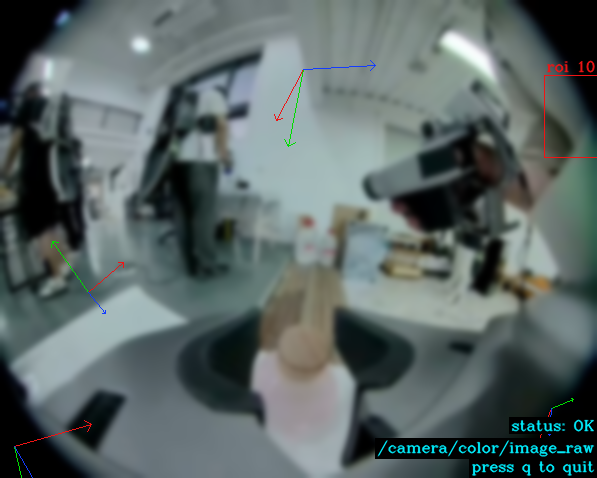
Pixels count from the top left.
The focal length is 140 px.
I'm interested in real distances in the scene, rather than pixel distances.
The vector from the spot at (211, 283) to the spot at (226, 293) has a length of 20cm.
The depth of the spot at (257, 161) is 230cm.
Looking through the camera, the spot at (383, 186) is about 11cm away.
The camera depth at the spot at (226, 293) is 95cm.
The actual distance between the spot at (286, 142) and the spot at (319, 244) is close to 182cm.
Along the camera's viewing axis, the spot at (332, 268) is 190cm out.
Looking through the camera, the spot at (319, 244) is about 217cm away.
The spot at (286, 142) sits 215cm from the camera.
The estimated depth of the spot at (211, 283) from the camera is 103cm.
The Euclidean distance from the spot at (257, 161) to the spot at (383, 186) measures 268cm.
